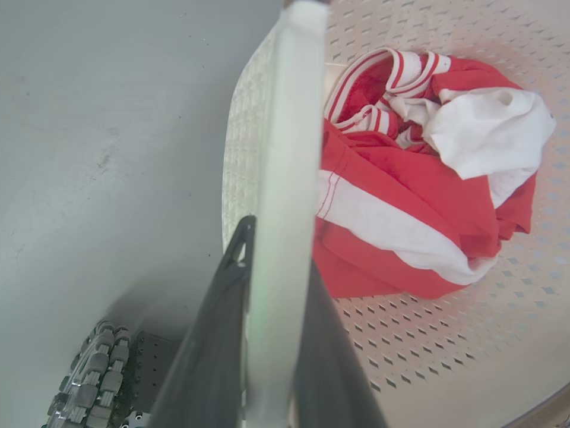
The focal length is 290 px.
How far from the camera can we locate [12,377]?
37.2cm

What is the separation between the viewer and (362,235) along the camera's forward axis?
227 mm

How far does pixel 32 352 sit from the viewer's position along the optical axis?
37.4cm

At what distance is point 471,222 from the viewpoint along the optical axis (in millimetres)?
230

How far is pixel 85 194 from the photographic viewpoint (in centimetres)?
35.0

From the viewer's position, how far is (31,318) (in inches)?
14.33

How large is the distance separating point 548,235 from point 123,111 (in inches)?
18.37

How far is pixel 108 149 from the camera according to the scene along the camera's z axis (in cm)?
34.5

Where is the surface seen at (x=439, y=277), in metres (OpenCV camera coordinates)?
(0.132, 0.055, 0.255)

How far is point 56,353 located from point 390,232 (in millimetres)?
463

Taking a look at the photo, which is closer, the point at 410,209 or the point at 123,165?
the point at 410,209

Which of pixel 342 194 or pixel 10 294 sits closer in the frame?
pixel 342 194

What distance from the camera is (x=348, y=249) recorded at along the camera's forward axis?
242 mm

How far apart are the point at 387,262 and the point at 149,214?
296mm

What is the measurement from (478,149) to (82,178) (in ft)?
1.360

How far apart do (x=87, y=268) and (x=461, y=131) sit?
44.2 cm

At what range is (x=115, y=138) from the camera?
34.4cm

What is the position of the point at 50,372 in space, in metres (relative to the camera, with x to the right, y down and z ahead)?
(-0.327, 0.222, 0.386)

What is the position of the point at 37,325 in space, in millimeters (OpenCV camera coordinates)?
(-330, 149, 369)

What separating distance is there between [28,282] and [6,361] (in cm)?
12.1

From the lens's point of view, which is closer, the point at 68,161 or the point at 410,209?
the point at 410,209
